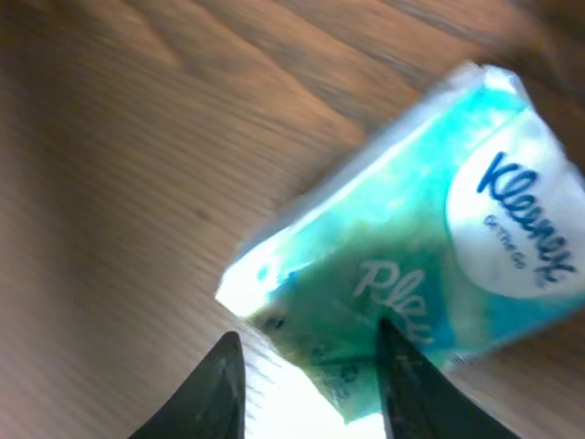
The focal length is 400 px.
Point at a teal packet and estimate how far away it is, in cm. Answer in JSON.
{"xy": [452, 238], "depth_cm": 7.6}
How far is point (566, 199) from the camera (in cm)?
7.2
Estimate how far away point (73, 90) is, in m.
0.143
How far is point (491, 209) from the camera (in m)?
0.073
